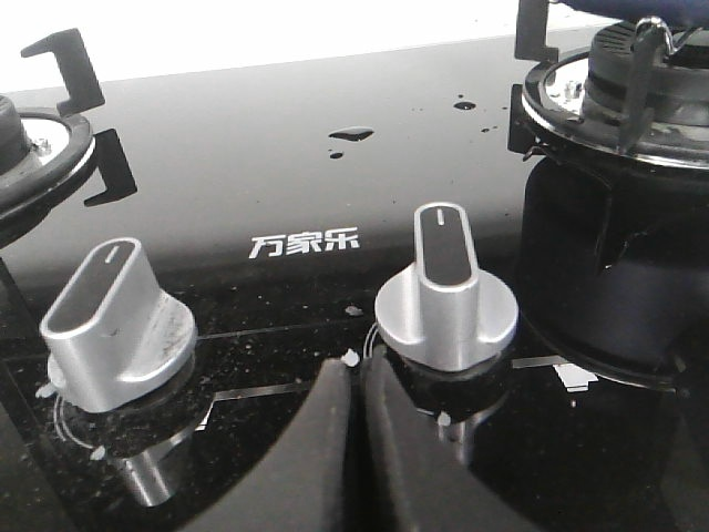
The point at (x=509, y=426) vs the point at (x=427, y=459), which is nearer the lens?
point at (x=427, y=459)
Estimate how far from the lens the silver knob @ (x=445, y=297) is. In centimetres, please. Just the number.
13.7
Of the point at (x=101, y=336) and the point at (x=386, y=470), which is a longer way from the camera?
point at (x=101, y=336)
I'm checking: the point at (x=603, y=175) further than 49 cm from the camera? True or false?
False.
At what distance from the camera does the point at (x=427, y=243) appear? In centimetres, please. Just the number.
15.4
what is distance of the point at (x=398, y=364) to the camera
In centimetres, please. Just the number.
15.5
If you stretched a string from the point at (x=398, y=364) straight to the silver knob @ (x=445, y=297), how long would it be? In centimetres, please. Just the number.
3.0
